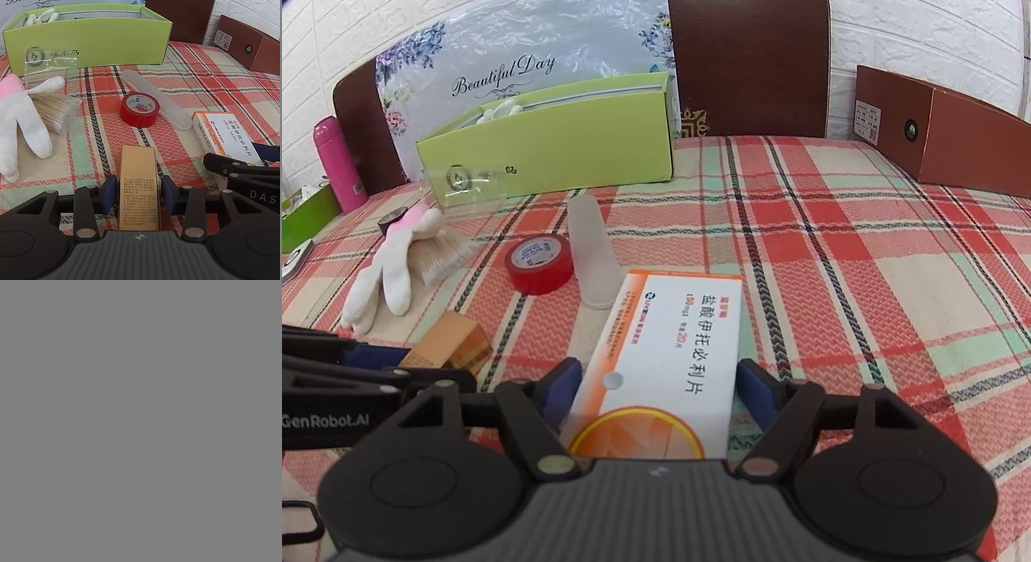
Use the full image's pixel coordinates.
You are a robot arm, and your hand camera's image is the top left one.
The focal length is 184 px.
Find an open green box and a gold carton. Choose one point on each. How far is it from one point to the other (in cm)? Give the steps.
Open green box: at (88, 39), depth ≈ 25.3 cm
Gold carton: at (139, 187), depth ≈ 13.7 cm
Difference across the image ≈ 20.6 cm
Depth difference = 25.3 - 13.7 = 11.6 cm
Straight-line distance = sqrt(difference across the image^2 + depth difference^2) = sqrt(20.6^2 + 11.6^2) = 23.6 cm
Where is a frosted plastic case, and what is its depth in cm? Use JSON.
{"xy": [170, 110], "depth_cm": 24.7}
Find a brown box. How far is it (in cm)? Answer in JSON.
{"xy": [256, 46], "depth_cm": 37.3}
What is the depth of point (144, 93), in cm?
23.8
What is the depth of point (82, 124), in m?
0.208
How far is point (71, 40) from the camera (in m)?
0.243
